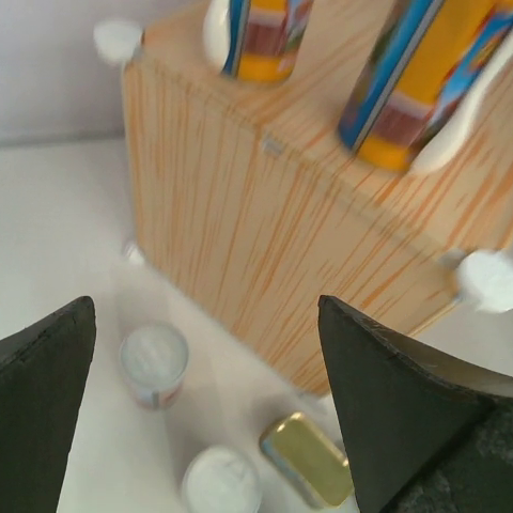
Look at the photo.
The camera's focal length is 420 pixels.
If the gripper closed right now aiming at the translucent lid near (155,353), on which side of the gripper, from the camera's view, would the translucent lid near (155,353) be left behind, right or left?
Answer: left
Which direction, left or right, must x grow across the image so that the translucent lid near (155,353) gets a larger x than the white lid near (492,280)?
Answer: left
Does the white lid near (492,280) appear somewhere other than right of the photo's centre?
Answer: no
